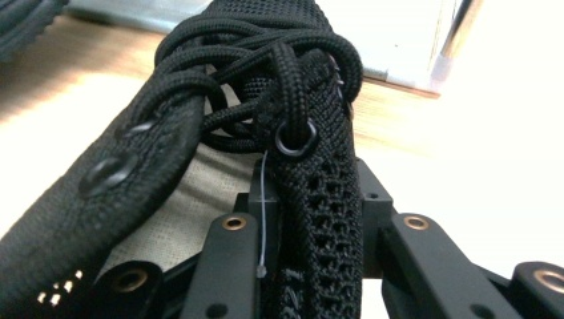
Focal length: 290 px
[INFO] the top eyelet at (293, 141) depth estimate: 7 cm
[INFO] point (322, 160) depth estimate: 7 cm
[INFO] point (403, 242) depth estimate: 7 cm
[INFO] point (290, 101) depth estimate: 7 cm
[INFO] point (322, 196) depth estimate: 7 cm
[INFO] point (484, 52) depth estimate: 20 cm
